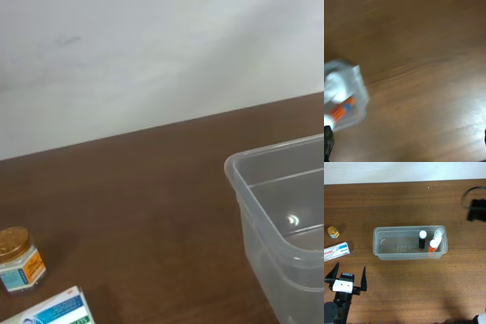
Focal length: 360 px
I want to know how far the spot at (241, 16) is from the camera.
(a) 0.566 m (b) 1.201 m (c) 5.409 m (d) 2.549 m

(a) 0.566 m

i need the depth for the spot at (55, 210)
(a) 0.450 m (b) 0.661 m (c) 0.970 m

(a) 0.450 m

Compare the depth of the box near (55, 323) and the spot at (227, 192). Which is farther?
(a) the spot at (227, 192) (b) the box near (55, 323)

(a) the spot at (227, 192)

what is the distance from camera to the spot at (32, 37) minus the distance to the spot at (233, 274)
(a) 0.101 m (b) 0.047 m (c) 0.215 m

(c) 0.215 m

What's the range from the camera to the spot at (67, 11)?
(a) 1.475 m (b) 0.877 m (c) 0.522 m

(c) 0.522 m

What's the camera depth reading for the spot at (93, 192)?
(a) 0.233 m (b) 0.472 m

(b) 0.472 m

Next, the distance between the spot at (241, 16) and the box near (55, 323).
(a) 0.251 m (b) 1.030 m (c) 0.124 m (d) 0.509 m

(d) 0.509 m

